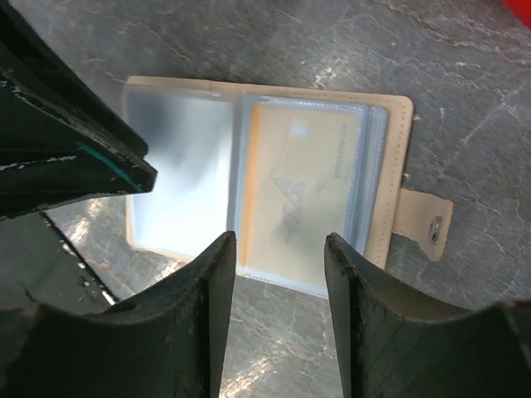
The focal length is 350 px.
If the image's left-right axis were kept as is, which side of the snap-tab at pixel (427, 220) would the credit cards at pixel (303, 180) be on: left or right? Left.
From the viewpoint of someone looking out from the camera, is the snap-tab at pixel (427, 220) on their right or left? Right.
